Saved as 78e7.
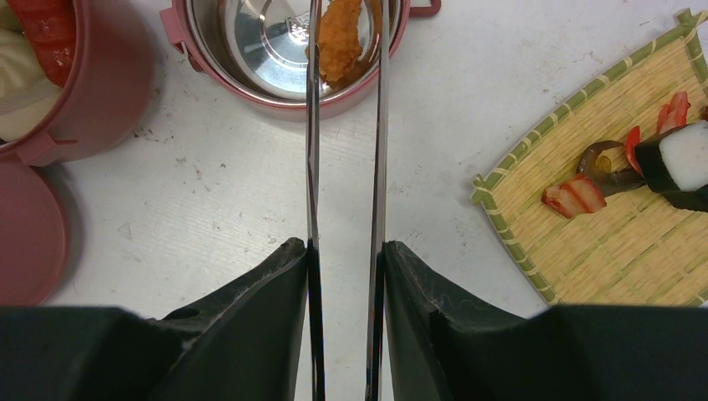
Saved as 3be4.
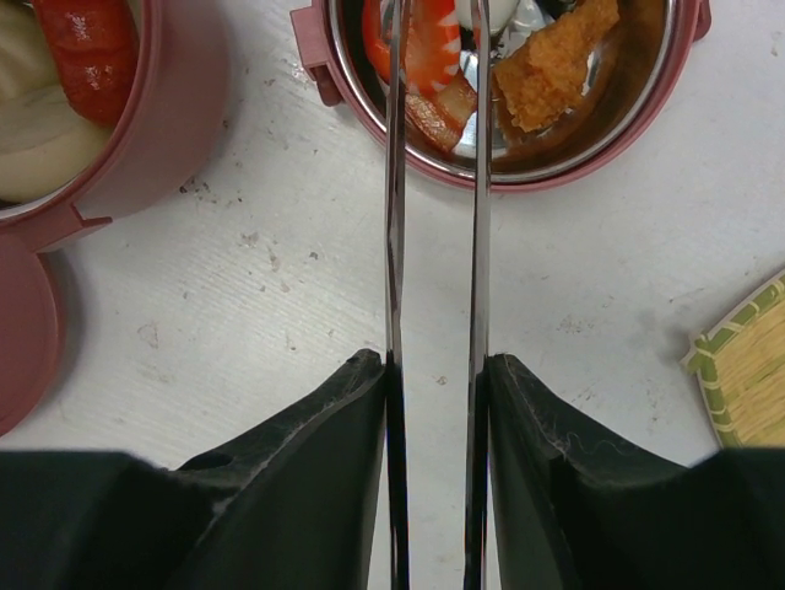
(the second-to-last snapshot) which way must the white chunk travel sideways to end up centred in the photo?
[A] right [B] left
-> B
